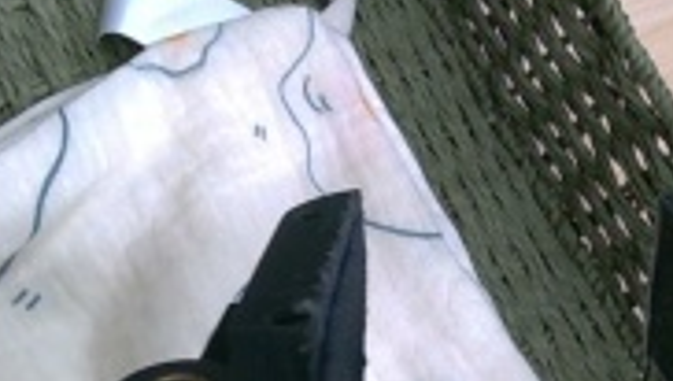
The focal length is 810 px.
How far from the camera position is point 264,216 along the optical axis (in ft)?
0.682

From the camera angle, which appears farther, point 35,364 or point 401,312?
point 401,312

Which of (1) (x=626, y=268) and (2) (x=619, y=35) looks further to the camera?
(1) (x=626, y=268)

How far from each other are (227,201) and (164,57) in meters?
0.042

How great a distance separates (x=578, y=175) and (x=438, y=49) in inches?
2.53

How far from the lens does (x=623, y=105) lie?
0.698 feet

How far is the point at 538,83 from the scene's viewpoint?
242mm

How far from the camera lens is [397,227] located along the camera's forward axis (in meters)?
0.219

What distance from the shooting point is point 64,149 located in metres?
0.194

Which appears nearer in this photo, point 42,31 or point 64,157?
point 64,157

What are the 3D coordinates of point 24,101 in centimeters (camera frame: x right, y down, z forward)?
(-8.0, -2.3, 22.2)

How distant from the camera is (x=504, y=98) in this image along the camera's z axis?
256 millimetres

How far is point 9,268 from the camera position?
0.621 ft

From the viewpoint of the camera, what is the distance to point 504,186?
254 millimetres

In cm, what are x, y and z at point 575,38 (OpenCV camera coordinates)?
(6.7, -4.2, 21.9)

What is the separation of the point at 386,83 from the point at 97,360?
11.9 cm

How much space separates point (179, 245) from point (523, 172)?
0.381ft

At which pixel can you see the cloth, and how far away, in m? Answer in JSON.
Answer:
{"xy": [97, 271], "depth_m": 0.196}
